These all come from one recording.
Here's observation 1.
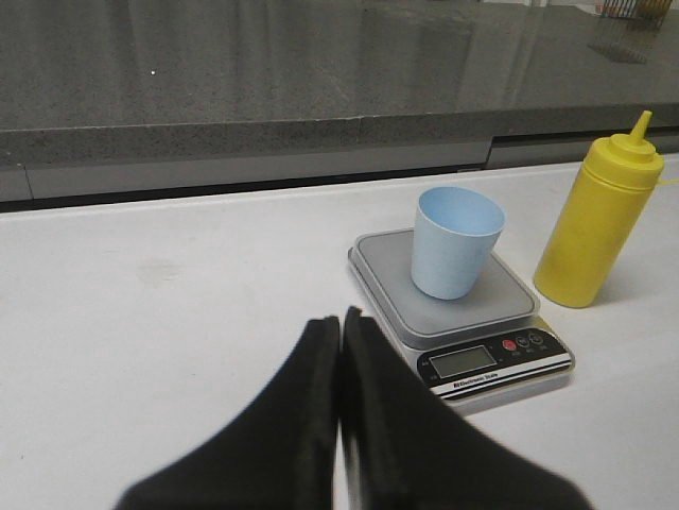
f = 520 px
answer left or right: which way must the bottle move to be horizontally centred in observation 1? left
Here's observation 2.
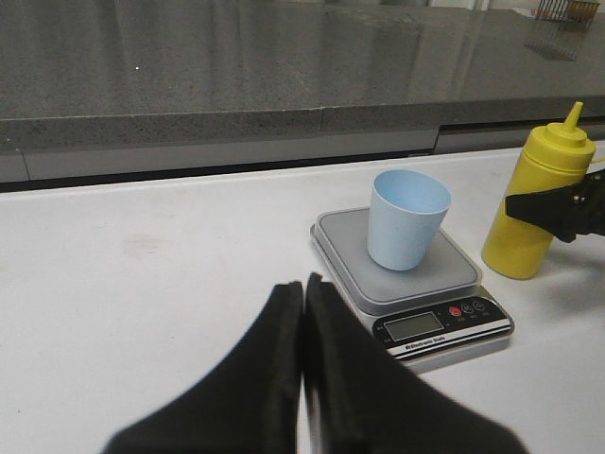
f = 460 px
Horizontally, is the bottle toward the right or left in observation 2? right
